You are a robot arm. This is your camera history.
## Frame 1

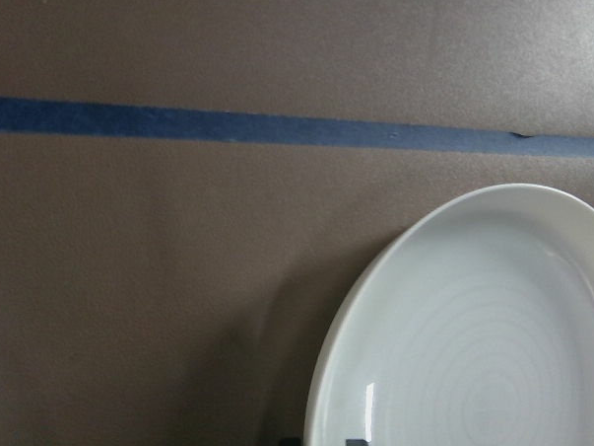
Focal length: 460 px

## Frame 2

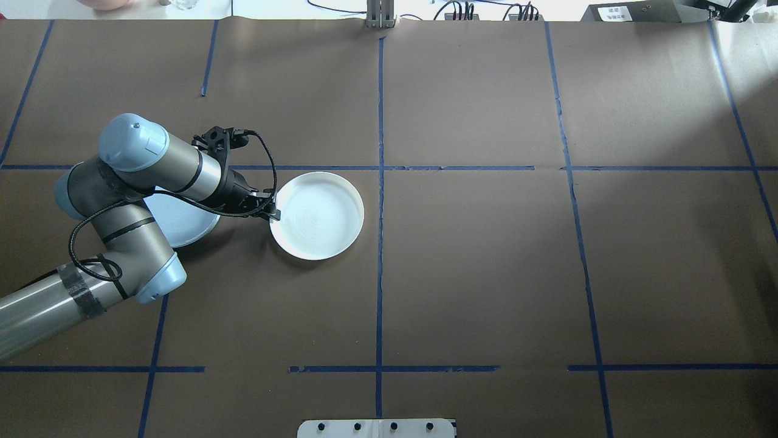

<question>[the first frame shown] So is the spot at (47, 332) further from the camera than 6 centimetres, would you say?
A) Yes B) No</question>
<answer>A)</answer>
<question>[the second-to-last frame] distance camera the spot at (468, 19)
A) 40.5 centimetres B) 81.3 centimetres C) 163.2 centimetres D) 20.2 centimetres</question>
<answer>D)</answer>
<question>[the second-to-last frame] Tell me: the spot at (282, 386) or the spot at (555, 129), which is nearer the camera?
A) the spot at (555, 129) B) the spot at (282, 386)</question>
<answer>B)</answer>
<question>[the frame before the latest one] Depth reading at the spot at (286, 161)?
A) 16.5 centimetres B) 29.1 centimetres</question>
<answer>A)</answer>
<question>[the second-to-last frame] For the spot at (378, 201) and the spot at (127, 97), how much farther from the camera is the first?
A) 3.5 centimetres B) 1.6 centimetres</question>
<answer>A)</answer>
